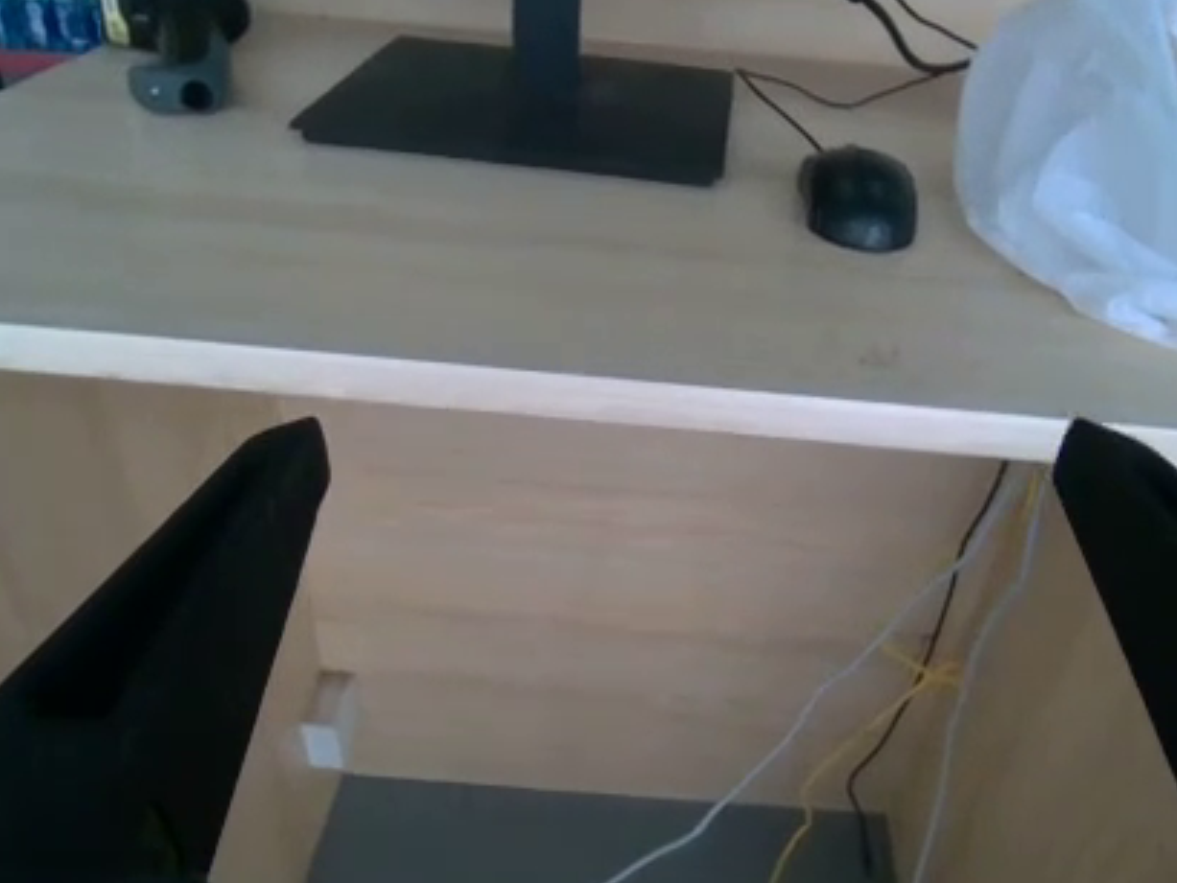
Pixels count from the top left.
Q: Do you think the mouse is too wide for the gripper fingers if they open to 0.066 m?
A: No
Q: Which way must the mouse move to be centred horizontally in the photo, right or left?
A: Left
